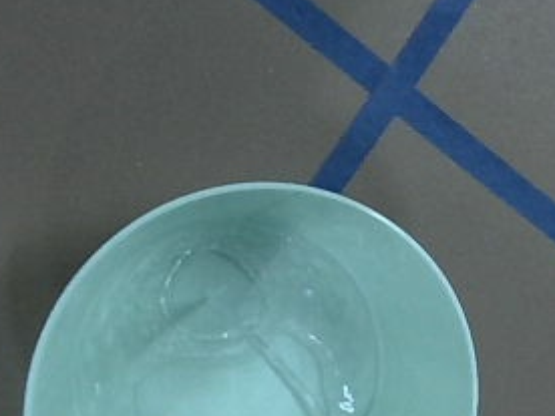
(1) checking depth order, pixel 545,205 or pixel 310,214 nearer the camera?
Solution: Pixel 310,214.
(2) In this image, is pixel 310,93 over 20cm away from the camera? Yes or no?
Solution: Yes.
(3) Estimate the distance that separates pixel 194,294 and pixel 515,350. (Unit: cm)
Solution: ~10.9cm.
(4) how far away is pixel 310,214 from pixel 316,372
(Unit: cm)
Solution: ~5.8cm.
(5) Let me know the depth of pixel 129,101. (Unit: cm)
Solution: ~26.6cm.
